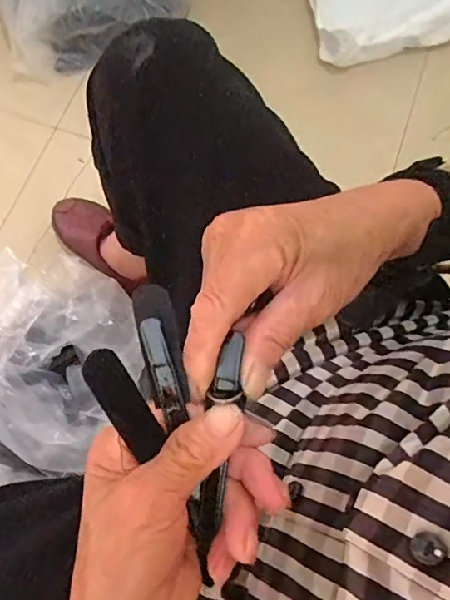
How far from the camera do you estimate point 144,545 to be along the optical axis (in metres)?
0.196

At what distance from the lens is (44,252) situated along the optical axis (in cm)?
84.2

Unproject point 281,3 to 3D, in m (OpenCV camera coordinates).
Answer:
(0.106, -0.591, 1.065)

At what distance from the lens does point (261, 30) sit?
106.2 cm

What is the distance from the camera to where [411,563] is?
0.619 feet

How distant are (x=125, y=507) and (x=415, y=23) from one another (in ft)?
3.521

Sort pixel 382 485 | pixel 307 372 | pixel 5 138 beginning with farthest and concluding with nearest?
pixel 5 138, pixel 307 372, pixel 382 485

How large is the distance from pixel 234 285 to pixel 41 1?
922 millimetres

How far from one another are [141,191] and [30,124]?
565mm

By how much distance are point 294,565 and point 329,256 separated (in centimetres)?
14.9

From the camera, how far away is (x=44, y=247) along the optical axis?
0.845 m

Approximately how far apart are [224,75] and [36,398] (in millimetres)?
462

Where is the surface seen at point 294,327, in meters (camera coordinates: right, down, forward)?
(0.030, 0.013, 0.234)

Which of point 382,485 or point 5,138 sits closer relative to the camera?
point 382,485

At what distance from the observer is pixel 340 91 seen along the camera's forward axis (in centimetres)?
110.0

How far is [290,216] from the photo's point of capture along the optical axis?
22.9 cm

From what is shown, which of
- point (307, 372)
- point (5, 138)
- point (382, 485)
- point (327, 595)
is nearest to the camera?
point (382, 485)

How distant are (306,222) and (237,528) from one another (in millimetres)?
135

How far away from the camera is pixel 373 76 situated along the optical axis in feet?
3.517

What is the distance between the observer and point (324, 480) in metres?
0.261

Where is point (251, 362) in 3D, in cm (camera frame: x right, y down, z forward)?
(1.0, 2.8, 22.6)
